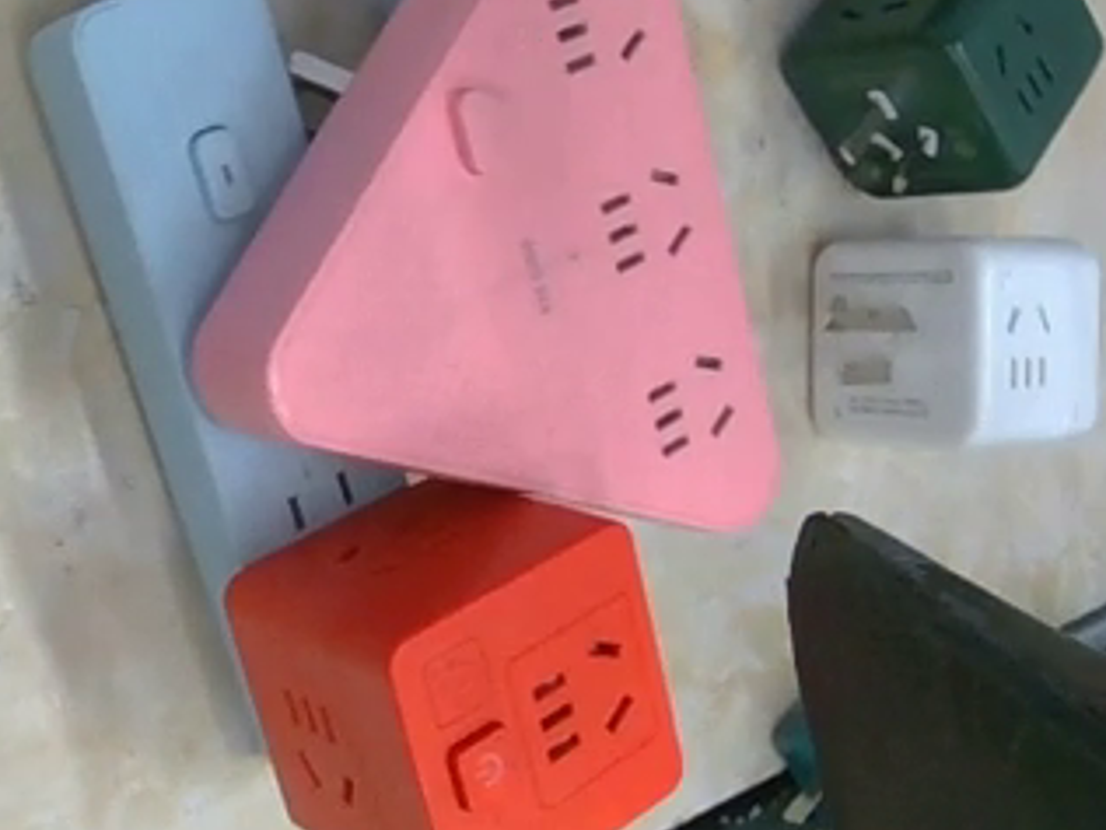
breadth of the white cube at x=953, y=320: 75 millimetres.
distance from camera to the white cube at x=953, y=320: 397 millimetres.
